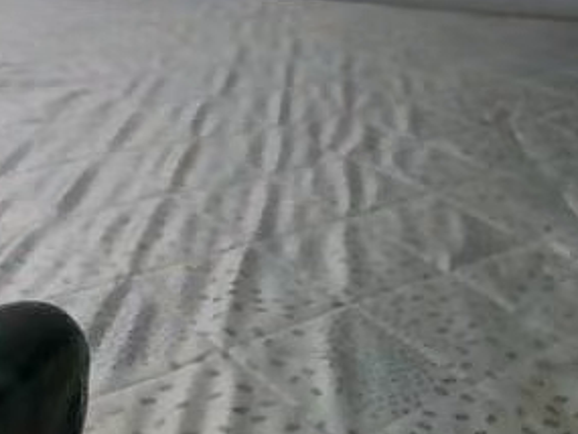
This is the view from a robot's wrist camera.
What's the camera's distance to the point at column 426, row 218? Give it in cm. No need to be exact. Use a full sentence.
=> In this image, the depth of the point at column 426, row 218 is roughly 67 centimetres.
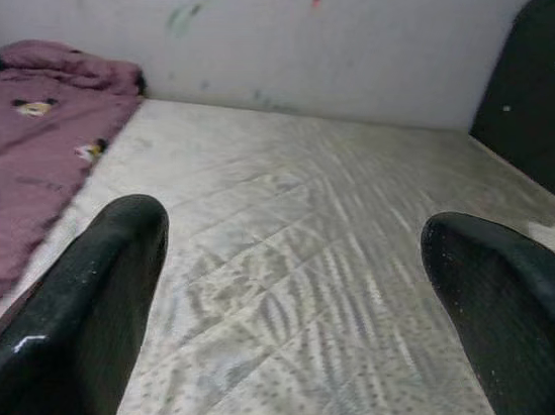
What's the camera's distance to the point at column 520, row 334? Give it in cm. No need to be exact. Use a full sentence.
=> In this image, the depth of the point at column 520, row 334 is roughly 7 centimetres.
